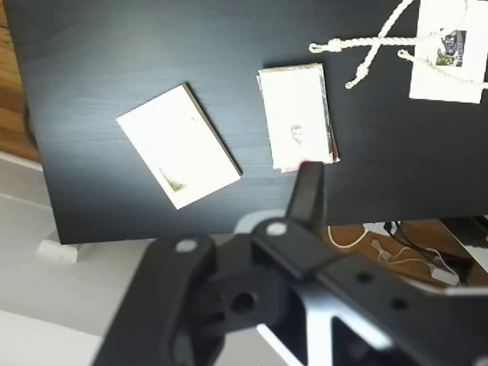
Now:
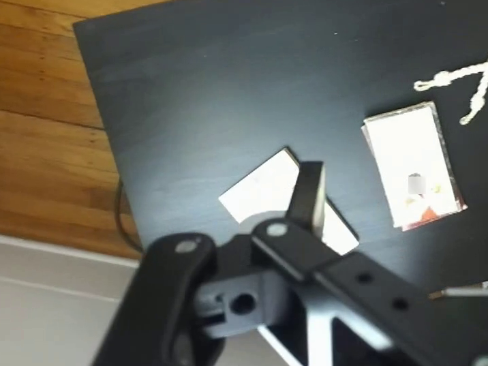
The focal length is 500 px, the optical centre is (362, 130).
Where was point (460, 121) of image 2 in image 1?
[345, 85]
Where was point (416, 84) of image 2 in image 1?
[311, 46]
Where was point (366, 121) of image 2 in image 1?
[260, 72]
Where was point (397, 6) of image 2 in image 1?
out of view
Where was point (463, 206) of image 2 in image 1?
[336, 158]
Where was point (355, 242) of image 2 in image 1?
[237, 176]
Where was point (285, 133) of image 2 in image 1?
[187, 69]
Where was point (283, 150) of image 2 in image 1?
[182, 85]
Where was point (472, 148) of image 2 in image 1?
[352, 110]
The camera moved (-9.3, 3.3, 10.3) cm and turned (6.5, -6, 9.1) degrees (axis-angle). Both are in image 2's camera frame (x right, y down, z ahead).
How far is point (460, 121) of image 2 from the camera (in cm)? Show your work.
Match in image 1: (345, 85)
Lens distortion: small
With the camera's turn undone = (345, 85) rotated by (-6.5, 6, -9.1) degrees = (395, 141)
Parallax in x = 395 - 460 = -65 px
Pixels from centre = 395 - 362 = 33 px
Depth = (focal length * move right - pixels from centre * move ahead) / parallax = (500 * (-9.3) - 33 * 10.3) / (-65) = (-4650 - 339.9) / (-65) = -4989.9 / (-65) = 76.8 cm
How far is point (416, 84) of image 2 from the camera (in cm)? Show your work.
Match in image 1: (311, 46)
Lens distortion: small
With the camera's turn undone = (311, 46) rotated by (-6.5, 6, -9.1) degrees = (356, 108)
Parallax in x = 356 - 416 = -60 px
Pixels from centre = 356 - 362 = -6 px
Depth = (focal length * move right - pixels from centre * move ahead) / parallax = (500 * (-9.3) - (-6) * 10.3) / (-60) = (-4650 - (-61.8)) / (-60) = -4588.2 / (-60) = 76.5 cm
